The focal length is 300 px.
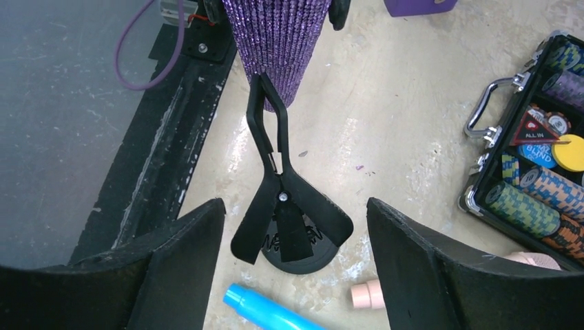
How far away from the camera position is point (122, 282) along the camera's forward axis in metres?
0.065

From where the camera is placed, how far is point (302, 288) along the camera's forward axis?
0.368m

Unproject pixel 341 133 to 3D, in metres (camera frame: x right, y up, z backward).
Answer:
(0.061, 0.050, -0.422)

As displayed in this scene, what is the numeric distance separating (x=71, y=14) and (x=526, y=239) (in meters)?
0.732

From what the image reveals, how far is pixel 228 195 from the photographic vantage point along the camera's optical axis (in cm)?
40.3

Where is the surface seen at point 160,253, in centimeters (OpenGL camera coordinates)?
(-3.8, -2.3, -8.2)

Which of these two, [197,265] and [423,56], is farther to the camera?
[423,56]

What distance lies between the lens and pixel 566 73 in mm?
388

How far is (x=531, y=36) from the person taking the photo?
457mm

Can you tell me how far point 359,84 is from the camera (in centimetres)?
44.2

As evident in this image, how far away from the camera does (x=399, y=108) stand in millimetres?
430

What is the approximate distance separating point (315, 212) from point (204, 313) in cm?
6.1

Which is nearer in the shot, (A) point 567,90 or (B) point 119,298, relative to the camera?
(B) point 119,298

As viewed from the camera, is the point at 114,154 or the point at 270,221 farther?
the point at 114,154

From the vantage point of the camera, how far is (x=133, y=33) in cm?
47.0

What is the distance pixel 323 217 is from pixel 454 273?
0.197ft

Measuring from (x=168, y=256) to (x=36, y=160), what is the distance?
1.532 feet
